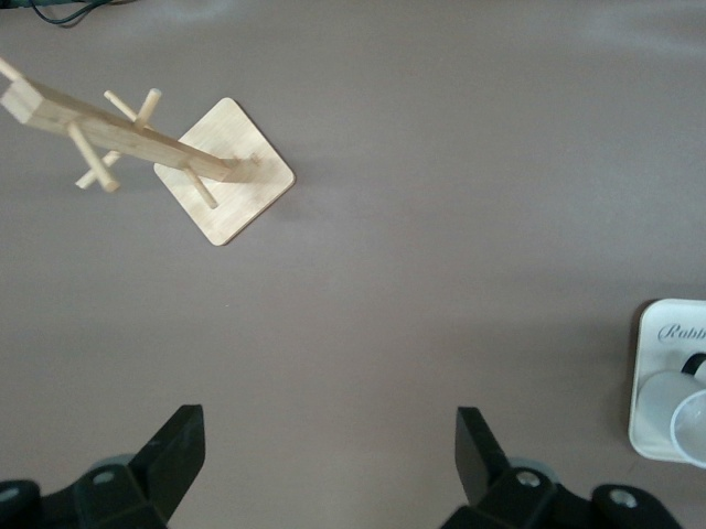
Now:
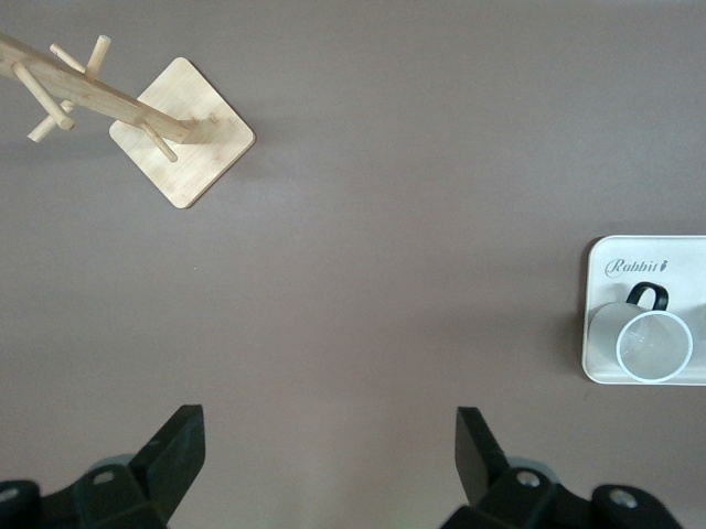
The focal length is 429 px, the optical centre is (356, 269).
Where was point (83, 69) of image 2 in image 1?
[133, 117]
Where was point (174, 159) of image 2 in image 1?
[214, 206]
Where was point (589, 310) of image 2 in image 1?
[639, 377]
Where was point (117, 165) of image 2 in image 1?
[159, 200]
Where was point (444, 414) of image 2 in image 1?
hidden
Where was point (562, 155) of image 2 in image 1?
[614, 211]
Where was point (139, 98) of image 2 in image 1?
[184, 137]
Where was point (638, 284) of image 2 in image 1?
[696, 354]
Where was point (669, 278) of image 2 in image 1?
out of view
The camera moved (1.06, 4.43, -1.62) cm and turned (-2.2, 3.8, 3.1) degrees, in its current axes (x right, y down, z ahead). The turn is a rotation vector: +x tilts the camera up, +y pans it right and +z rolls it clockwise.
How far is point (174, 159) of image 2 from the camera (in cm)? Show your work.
Match in image 1: (214, 206)
Lens distortion: small
With the camera's turn undone = (214, 206) rotated by (2.2, -3.8, -3.1) degrees = (177, 196)
Disparity in y = 196 - 159 = 37 px
Pixels from centre = 196 - 269 = -73 px
Depth = (focal length × move down - pixels from centre × move ahead) / disparity = (429 × 4.43 - (-73) × (-1.62)) / 37 = (1900.47 - 118.26) / 37 = 1782.21 / 37 = 48.2 cm
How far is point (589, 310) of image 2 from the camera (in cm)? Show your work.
Match in image 1: (639, 377)
Lens distortion: small
With the camera's turn undone = (639, 377) rotated by (2.2, -3.8, -3.1) degrees = (602, 342)
Disparity in y = 342 - 310 = 32 px
Pixels from centre = 342 - 269 = 73 px
Depth = (focal length × move down - pixels from centre × move ahead) / disparity = (429 × 4.43 - 73 × (-1.62)) / 32 = (1900.47 - (-118.26)) / 32 = 2018.73 / 32 = 63.1 cm
